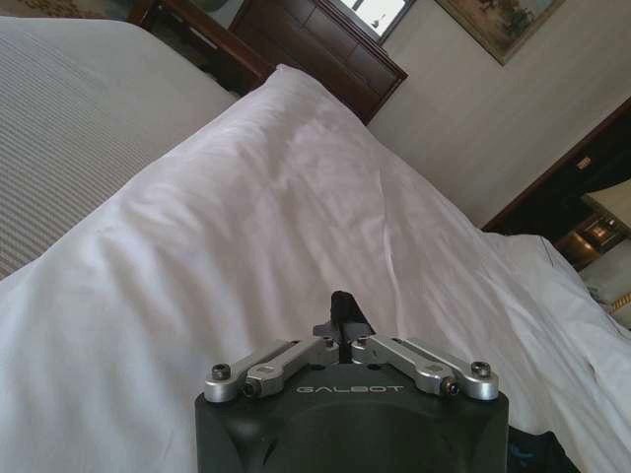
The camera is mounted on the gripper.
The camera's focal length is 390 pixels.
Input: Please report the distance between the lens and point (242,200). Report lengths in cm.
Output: About 44 centimetres.
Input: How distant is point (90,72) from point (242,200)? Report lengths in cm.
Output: About 61 centimetres.
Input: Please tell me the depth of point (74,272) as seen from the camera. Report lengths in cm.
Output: About 26 centimetres.
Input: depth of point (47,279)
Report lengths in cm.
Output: About 25 centimetres.
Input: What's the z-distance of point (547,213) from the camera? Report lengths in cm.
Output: About 335 centimetres.
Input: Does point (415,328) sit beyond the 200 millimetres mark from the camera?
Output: Yes.
